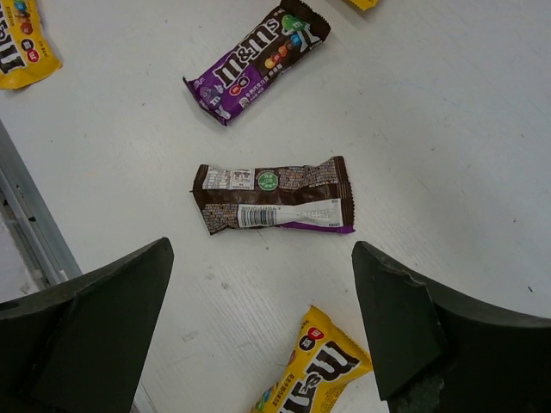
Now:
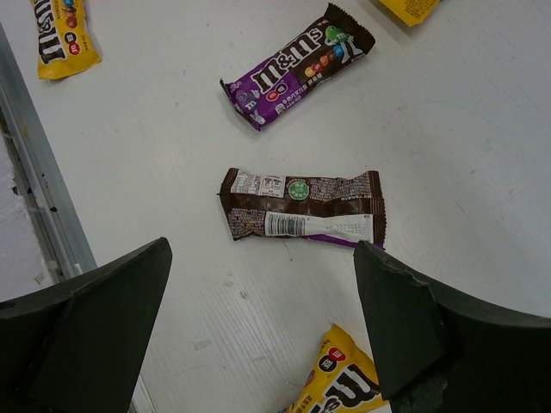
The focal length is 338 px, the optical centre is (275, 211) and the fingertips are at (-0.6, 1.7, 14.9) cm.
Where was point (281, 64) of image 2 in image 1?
[241, 58]
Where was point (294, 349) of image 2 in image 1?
[276, 332]
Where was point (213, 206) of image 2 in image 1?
[188, 203]
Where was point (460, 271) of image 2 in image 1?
[426, 245]
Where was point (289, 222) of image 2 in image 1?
[261, 213]
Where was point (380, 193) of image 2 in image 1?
[346, 177]
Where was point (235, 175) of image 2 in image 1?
[206, 172]
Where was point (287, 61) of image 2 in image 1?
[246, 54]
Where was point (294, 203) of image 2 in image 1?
[264, 194]
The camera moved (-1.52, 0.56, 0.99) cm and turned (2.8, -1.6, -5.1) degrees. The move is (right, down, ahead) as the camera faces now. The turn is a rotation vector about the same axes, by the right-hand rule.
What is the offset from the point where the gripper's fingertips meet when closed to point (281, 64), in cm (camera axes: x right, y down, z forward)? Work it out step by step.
Same point in image 1: (241, 58)
Lens distortion: small
Corrected for the turn = (241, 58) rotated by (-2.8, 1.6, 5.1) degrees = (264, 76)
Shift in x = 264 - 281 = -17 px
Pixels from centre = 264 - 275 = -11 px
Depth = (focal length * move right - pixels from centre * move ahead) / shift = (338 * (-1.52) - (-11) * 0.99) / (-17) = (-513.76 - (-10.89)) / (-17) = -502.87 / (-17) = 29.6 cm
Right of the camera = (x - centre x) * depth / focal length = (281 - 275) * 29.6 / 338 = 0.5 cm
Down from the camera = (y - centre y) * depth / focal length = (64 - 211) * 29.6 / 338 = -12.9 cm
From the fingertips = (right, down, depth) - fingertips = (0.5, -12.9, 29.6) - (-0.6, 1.7, 14.9) = (1.1, -14.6, 14.7) cm
Is that point where the fingertips would close? no
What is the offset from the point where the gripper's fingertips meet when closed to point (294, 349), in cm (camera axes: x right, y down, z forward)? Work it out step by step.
Same point in image 1: (276, 332)
Lens distortion: small
Corrected for the turn = (276, 332) rotated by (-2.8, 1.6, 5.1) degrees = (274, 351)
Shift in x = 274 - 294 = -20 px
Pixels from centre = 274 - 275 = -1 px
Depth = (focal length * move right - pixels from centre * move ahead) / shift = (338 * (-1.52) - (-1) * 0.99) / (-20) = (-513.76 - (-0.99)) / (-20) = -512.77 / (-20) = 25.6 cm
Right of the camera = (x - centre x) * depth / focal length = (294 - 275) * 25.6 / 338 = 1.4 cm
Down from the camera = (y - centre y) * depth / focal length = (349 - 211) * 25.6 / 338 = 10.5 cm
From the fingertips = (right, down, depth) - fingertips = (1.4, 10.5, 25.6) - (-0.6, 1.7, 14.9) = (2.0, 8.8, 10.7) cm
Is that point where the fingertips would close? no
